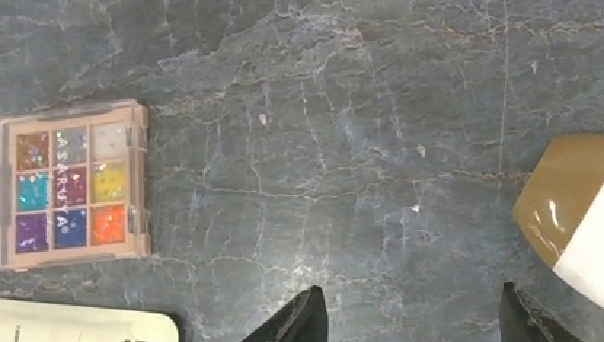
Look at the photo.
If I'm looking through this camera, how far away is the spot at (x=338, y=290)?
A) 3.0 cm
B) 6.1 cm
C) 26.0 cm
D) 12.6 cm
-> C) 26.0 cm
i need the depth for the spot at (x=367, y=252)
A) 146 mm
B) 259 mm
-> B) 259 mm
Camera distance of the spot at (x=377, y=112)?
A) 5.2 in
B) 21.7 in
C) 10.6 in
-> C) 10.6 in
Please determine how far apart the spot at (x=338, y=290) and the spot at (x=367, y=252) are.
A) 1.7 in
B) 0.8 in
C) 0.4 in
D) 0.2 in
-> B) 0.8 in
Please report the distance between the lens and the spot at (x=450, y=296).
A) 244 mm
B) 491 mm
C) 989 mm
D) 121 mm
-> A) 244 mm
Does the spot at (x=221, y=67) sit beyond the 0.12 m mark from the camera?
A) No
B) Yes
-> B) Yes
